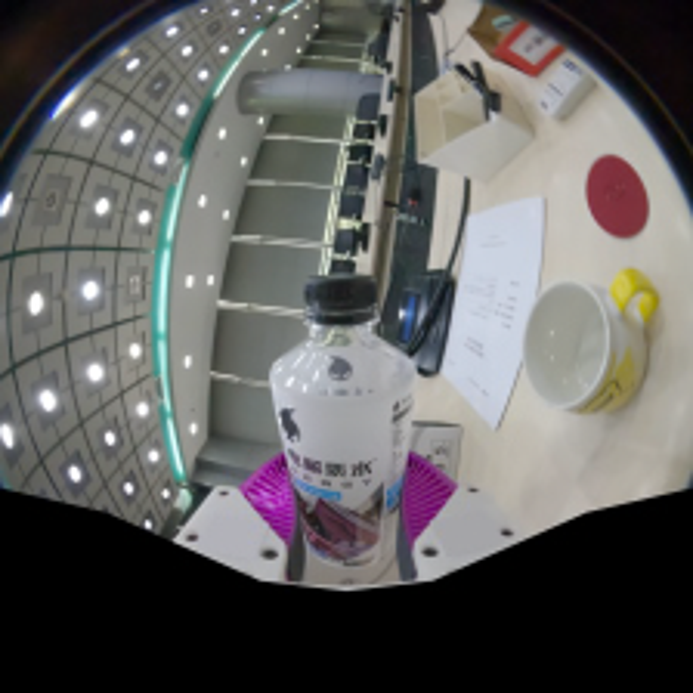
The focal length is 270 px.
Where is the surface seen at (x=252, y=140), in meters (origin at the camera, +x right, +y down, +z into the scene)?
(-1.928, -4.099, 3.970)

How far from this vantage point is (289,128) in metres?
4.44

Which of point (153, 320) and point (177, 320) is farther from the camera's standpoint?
point (177, 320)

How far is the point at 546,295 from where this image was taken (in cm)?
15.1

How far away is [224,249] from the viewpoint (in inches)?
175.09

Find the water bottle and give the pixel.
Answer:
(335, 434)

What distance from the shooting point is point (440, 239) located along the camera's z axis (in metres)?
0.55

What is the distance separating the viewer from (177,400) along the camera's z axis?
3440 mm

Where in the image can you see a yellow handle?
[626,289]

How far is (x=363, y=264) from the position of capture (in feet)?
6.23

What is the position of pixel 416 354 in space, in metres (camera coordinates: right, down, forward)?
(0.140, 0.019, 0.546)

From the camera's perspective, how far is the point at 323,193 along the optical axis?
477.0cm

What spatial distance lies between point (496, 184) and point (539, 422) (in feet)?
1.16

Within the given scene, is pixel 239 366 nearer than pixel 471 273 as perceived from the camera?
No

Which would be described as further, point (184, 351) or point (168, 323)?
point (184, 351)

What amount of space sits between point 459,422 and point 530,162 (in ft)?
1.34

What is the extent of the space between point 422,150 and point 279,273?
4.89 m

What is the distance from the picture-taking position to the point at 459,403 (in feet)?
1.33

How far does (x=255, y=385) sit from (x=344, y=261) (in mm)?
2899

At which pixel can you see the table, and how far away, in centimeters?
(564,239), 19.6 centimeters
